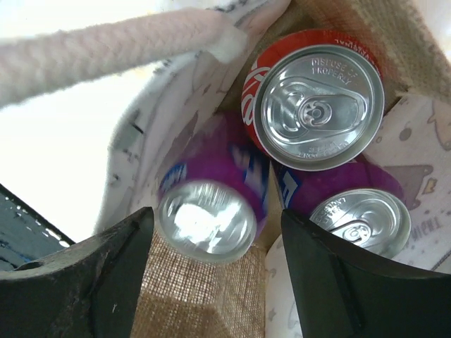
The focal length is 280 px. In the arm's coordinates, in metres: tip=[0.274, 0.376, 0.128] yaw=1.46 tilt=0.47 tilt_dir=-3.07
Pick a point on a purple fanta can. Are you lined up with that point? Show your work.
Purple fanta can: pixel (213, 191)
Spot straight below the gripper: (218, 208)
Offset right in the picture ~ 0.000 m
Offset up in the picture ~ 0.018 m
Picture right, in the arm's axes = (cos(yaw), sin(yaw)) = (cos(1.46), sin(1.46)) = (0.111, 0.994)
Picture up, in the arm's axes = (-sin(yaw), cos(yaw)) = (-0.994, 0.111)
Move = offset right * picture right + offset up * picture up = 0.000 * (0.111, 0.994) + 0.018 * (-0.994, 0.111) = (-0.018, 0.002) m
Target = tip + move = (0.274, 0.376) + (-0.018, 0.002) = (0.256, 0.378) m
Distance to move = sqrt((-0.018)**2 + 0.002**2) = 0.018 m
Lined up (within 0.02 m)? 0.018 < 0.02, so yes
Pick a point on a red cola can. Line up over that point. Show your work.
Red cola can: pixel (312, 98)
Spot straight below the gripper: (218, 208)
Offset right in the picture ~ 0.040 m
Offset up in the picture ~ 0.061 m
Picture right, in the arm's axes = (cos(yaw), sin(yaw)) = (cos(1.46), sin(1.46)) = (0.111, 0.994)
Picture up, in the arm's axes = (-sin(yaw), cos(yaw)) = (-0.994, 0.111)
Move = offset right * picture right + offset up * picture up = 0.040 * (0.111, 0.994) + 0.061 * (-0.994, 0.111) = (-0.056, 0.047) m
Target = tip + move = (0.274, 0.376) + (-0.056, 0.047) = (0.218, 0.423) m
Distance to move = sqrt((-0.056)**2 + 0.047**2) = 0.073 m
Lined up before the move (within 0.02 m)? 0.073 >= 0.02, so no
